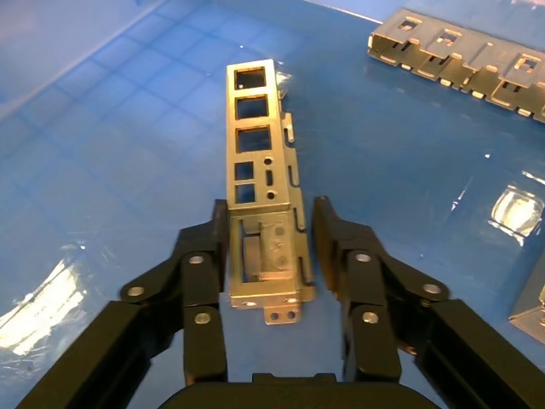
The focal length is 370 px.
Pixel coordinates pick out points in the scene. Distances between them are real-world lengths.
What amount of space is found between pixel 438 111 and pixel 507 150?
39mm

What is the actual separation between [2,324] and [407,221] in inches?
7.56

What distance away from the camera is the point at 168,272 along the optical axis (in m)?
0.113

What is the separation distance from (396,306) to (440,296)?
0.013 metres

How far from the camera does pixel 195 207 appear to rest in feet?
0.608

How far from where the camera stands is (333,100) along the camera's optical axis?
0.216 m

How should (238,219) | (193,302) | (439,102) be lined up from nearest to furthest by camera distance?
(193,302), (238,219), (439,102)

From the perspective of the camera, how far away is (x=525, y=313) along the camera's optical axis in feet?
0.468

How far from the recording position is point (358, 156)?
195 millimetres

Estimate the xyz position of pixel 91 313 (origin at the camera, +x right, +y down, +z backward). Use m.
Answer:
(-0.081, 0.049, -0.161)

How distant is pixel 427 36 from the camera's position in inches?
8.49

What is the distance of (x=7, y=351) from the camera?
0.154 metres

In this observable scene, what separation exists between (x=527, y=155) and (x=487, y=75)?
0.047 metres

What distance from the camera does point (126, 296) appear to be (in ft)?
0.331

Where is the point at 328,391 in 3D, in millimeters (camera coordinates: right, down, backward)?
(10, 35, -69)

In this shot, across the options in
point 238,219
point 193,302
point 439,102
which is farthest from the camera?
point 439,102

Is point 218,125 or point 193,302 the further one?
point 218,125

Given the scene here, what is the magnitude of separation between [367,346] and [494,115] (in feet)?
0.564

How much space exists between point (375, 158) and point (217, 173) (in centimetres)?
8.2

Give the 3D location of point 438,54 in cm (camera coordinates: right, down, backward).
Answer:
(9.0, -8.2, -20.9)

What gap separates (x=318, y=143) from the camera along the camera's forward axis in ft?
0.659

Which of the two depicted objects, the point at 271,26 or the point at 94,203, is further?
the point at 271,26
